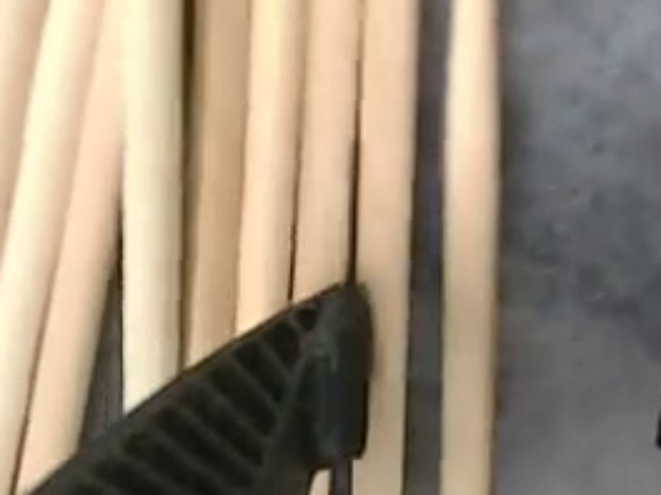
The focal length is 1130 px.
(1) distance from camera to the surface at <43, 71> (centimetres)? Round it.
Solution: About 12 cm
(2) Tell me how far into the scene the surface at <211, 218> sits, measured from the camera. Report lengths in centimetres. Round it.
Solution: About 12 cm
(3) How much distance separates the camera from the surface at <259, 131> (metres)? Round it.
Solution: About 0.12 m
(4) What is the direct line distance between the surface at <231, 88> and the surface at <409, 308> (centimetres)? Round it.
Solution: About 3 cm
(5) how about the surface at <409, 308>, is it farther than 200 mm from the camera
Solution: No
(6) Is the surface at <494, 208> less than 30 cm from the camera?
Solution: Yes
